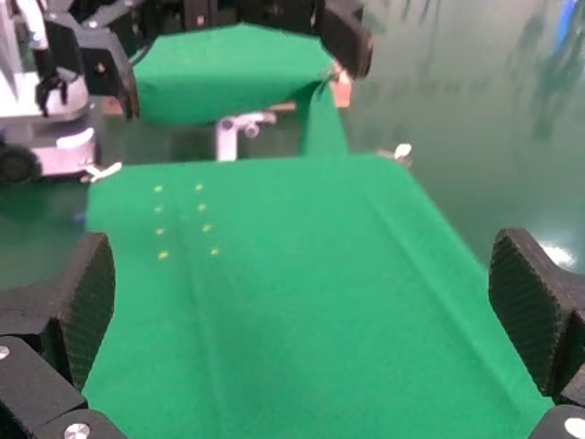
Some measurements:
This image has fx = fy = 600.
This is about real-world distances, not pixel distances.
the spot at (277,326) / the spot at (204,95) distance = 41 inches
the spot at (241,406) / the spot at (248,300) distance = 7 inches
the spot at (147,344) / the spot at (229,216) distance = 13 inches
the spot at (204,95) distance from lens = 67 inches
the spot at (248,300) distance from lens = 33 inches
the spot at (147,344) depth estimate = 30 inches
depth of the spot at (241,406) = 27 inches
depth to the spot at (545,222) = 93 inches
